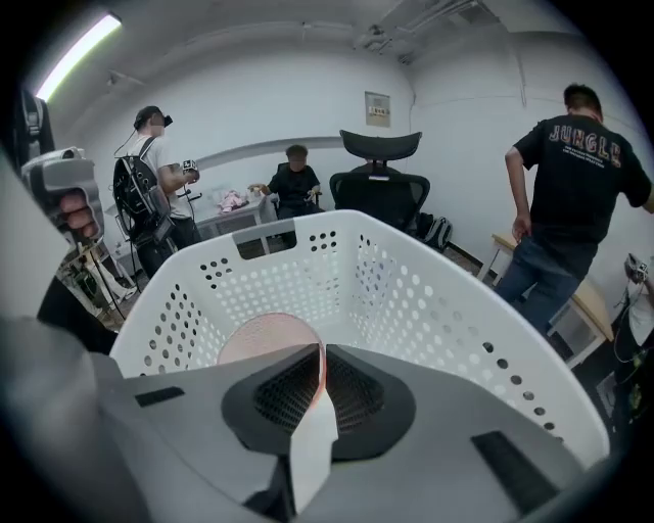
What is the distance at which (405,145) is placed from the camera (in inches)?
19.27

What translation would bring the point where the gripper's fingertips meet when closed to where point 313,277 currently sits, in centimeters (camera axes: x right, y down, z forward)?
(-1.0, -3.8, 13.7)

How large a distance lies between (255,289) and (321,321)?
0.483 ft

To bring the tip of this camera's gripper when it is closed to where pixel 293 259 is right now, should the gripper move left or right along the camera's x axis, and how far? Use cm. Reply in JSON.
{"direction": "left", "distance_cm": 3.5}

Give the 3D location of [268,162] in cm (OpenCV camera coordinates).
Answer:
(-79.4, -151.0, 191.1)

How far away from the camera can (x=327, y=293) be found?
27.0cm

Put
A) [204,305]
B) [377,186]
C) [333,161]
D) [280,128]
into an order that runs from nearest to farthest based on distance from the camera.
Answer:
[204,305]
[377,186]
[280,128]
[333,161]

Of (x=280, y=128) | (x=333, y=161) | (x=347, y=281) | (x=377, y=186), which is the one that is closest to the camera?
(x=347, y=281)

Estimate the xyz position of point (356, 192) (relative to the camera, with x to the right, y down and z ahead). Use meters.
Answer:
(0.183, -0.427, 0.815)

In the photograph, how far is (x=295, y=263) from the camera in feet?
0.73

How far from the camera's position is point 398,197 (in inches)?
30.25

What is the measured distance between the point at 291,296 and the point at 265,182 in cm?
238.0

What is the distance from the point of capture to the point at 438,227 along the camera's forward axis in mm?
2007

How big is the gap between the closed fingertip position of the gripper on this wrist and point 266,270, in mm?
138

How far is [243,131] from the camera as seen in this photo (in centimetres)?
153.6

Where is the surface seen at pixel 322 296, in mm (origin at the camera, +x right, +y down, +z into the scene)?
(-2, 50, 270)

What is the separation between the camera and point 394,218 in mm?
882

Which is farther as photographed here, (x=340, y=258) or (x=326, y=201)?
(x=326, y=201)

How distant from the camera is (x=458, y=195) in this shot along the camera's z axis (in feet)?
5.48

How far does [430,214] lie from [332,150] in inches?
73.69

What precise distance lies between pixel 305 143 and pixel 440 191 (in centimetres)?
216.5

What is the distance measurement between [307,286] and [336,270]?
0.06 metres

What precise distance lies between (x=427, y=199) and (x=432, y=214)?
262 mm

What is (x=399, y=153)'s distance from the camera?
506 millimetres

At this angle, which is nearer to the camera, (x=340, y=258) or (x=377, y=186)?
(x=340, y=258)

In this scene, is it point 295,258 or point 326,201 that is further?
point 326,201
